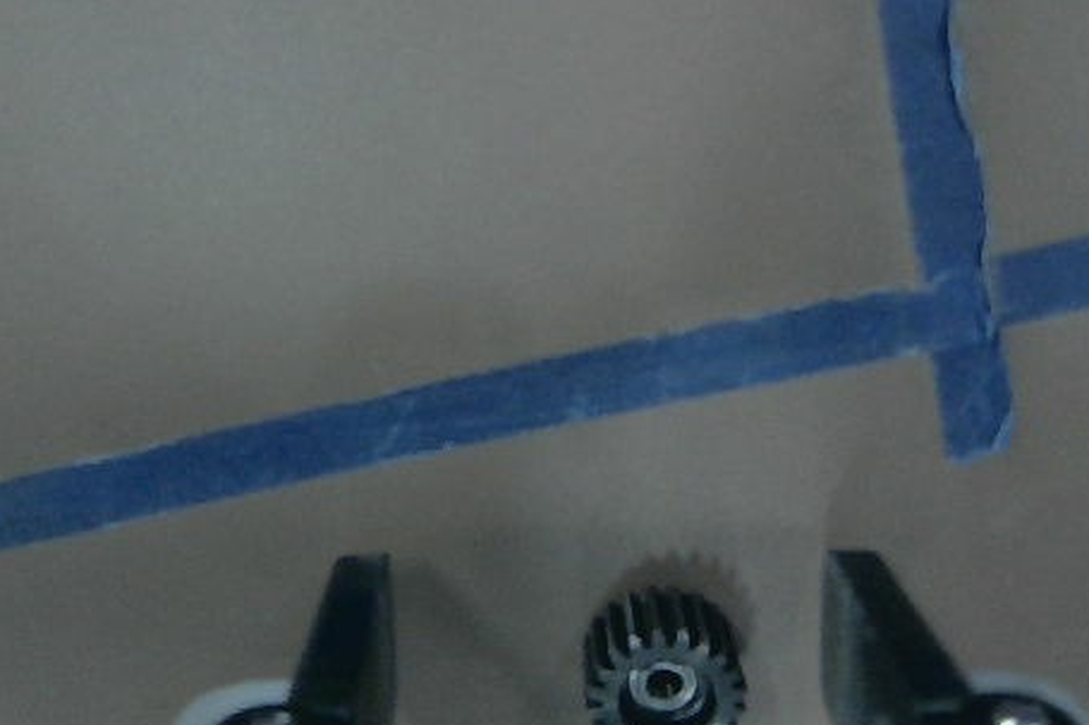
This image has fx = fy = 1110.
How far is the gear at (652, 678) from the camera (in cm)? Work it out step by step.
Real size ≈ 2.1 cm
Opposite edges: (588, 682), (741, 673)
Size in pixels = √((741 - 588)² + (682 - 673)²) = 153 px
Distance from the camera = focal length · real size / size in pixels = 1110 · 2.1 / 153 = 15.2 cm
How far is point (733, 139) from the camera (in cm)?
14.3
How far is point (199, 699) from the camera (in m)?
0.16
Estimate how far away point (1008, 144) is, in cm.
14.3
